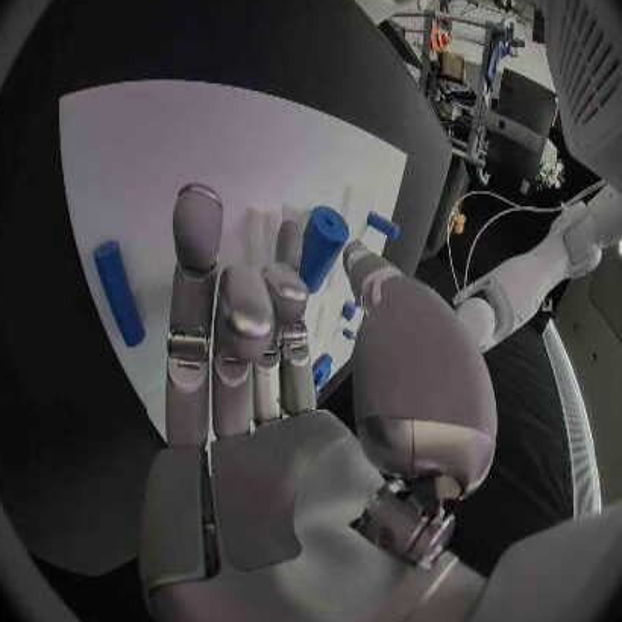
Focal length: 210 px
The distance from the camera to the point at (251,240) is 14.7 centimeters.
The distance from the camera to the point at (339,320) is 33.5 centimeters.
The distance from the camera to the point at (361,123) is 17.5 centimeters.
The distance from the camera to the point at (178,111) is 7.3 centimeters.
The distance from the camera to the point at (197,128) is 8.6 centimeters.
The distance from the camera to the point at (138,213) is 8.3 centimeters.
